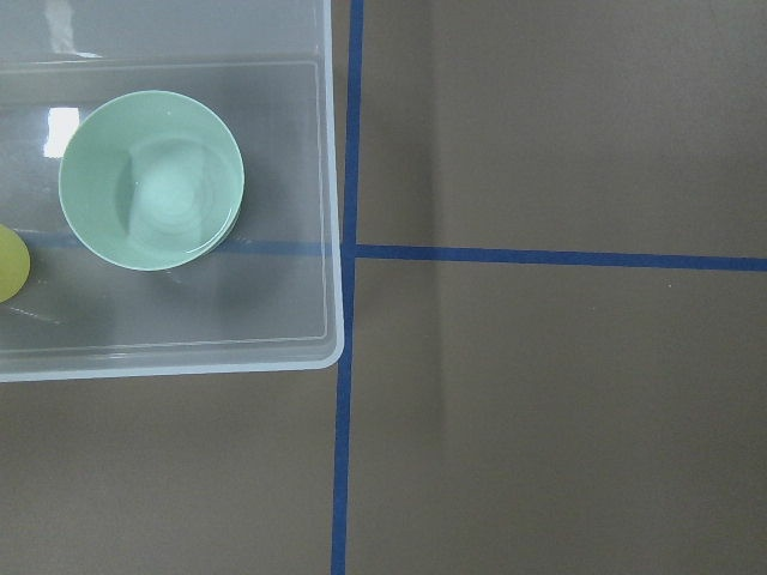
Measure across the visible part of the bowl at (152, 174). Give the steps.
Physical size ≈ 11.8 cm
Opposite edges: (151, 91), (151, 270)
Size in pixels = 270 - 91 = 179 px
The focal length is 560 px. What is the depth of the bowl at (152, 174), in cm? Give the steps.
Depth = focal length · physical size / size in pixels = 560 · 11.8 / 179 = 36.9 cm
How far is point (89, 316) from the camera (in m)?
0.40
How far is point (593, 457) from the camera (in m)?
0.40
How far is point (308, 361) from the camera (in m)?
0.30
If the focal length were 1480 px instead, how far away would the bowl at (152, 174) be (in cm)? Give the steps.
Depth = focal length · physical size / size in pixels = 1480 · 11.8 / 179 = 97.6 cm
